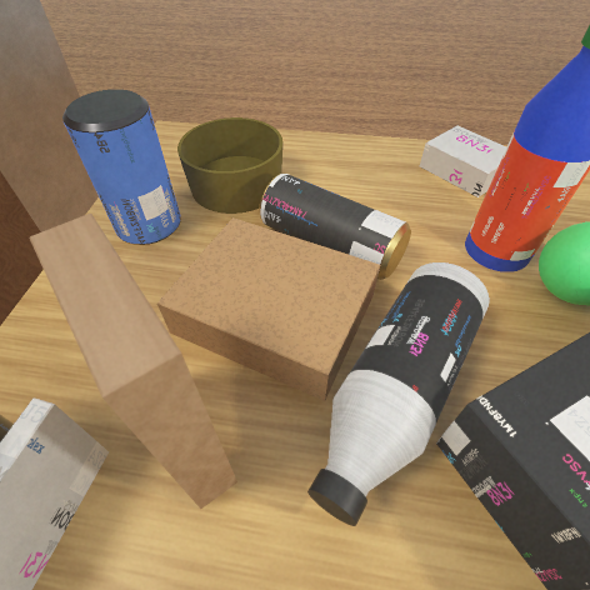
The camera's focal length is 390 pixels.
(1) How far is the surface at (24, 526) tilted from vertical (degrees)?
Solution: 0
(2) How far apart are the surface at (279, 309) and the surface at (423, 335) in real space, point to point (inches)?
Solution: 4
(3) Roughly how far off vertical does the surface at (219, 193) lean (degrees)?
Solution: 4
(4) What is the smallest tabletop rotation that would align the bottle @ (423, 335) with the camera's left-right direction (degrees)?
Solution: 57
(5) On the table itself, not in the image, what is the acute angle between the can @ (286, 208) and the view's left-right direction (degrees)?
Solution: 35
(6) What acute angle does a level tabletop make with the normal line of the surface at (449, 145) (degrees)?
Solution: 89
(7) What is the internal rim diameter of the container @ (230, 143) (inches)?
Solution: 4
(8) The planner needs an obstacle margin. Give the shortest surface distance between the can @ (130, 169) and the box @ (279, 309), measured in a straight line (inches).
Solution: 3
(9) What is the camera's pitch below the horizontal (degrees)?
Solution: 50
